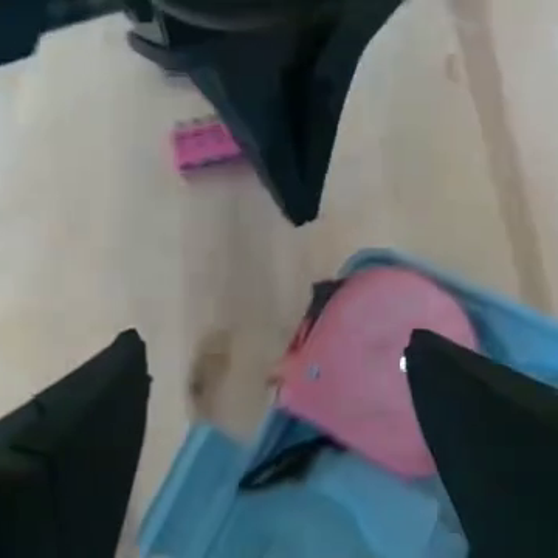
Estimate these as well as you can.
fingers to the tape measure at <378, 380> how far
Answer in a sentence.
The tape measure at <378, 380> sits 5.2 cm from the gripper's fingertips.
